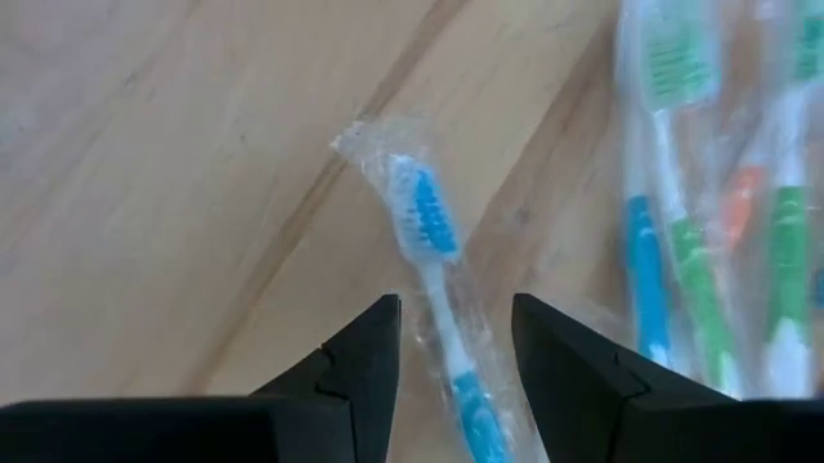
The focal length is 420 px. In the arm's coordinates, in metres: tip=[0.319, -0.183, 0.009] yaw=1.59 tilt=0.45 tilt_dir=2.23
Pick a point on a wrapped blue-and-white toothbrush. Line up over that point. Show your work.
Wrapped blue-and-white toothbrush: pixel (435, 278)
Where the gripper would land: (434, 298)
Offset right in the image ≈ 0.001 m
Offset up in the image ≈ 0.006 m
Image right, in the arm's axes = (cos(yaw), sin(yaw)) = (cos(1.59), sin(1.59)) = (-0.019, 1.000)
Image up, in the arm's axes = (-sin(yaw), cos(yaw)) = (-1.000, -0.019)
Move = offset right × image right + offset up × image up = 0.001 × (-0.019, 1.000) + 0.006 × (-1.000, -0.019) = (-0.006, 0.001) m
Goal = tip + move = (0.319, -0.183) + (-0.006, 0.001) = (0.313, -0.182) m
Distance to move = √((-0.006)² + 0.001²) = 0.006 m
Lined up before the move (within 0.02 m)? 0.006 < 0.02, so yes
